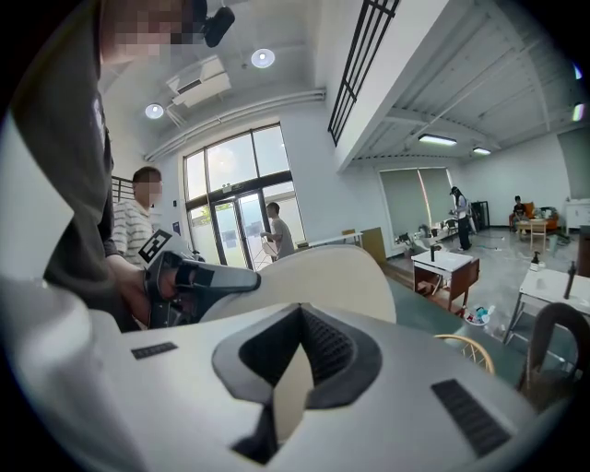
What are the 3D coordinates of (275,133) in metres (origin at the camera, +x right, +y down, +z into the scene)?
(-0.655, -2.939, 3.513)

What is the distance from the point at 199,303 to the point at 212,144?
5.174 meters

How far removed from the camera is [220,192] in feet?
11.620

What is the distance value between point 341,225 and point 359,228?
473 millimetres

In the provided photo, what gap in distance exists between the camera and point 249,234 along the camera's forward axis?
3.656 meters

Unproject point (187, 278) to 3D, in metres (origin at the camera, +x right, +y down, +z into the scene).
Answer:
(-0.138, 0.056, 0.144)

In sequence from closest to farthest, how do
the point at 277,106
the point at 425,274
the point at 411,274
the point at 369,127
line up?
the point at 425,274 < the point at 369,127 < the point at 411,274 < the point at 277,106

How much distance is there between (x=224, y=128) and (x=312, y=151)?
270.8cm

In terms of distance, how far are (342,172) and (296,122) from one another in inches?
76.14

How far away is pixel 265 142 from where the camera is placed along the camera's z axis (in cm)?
352.6

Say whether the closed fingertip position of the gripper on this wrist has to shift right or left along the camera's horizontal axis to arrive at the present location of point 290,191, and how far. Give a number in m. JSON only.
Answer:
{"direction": "left", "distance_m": 0.174}

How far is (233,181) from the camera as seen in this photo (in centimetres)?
357.7

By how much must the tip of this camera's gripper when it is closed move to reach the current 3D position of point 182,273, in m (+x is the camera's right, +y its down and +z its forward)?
(-0.141, -0.003, 0.039)

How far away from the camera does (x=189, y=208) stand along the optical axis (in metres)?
3.613

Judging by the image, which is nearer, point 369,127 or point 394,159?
point 369,127

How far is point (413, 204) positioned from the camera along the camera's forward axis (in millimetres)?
3461

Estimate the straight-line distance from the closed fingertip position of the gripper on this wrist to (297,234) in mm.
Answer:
3502

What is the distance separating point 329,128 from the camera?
3113mm

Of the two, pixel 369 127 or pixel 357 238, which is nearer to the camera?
pixel 369 127

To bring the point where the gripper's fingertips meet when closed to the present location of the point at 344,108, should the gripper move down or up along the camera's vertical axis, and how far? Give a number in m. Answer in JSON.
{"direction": "up", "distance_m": 2.566}

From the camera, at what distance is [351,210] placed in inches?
131.87

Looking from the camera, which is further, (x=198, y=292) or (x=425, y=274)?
(x=425, y=274)

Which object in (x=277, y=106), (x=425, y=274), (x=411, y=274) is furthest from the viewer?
(x=277, y=106)

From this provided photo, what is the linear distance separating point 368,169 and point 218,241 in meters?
4.587

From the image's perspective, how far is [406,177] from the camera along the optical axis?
344.1 cm

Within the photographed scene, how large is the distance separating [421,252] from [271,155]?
4.595 meters

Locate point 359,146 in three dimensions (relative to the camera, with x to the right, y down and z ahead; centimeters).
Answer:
(108.2, -155.8, 210.9)
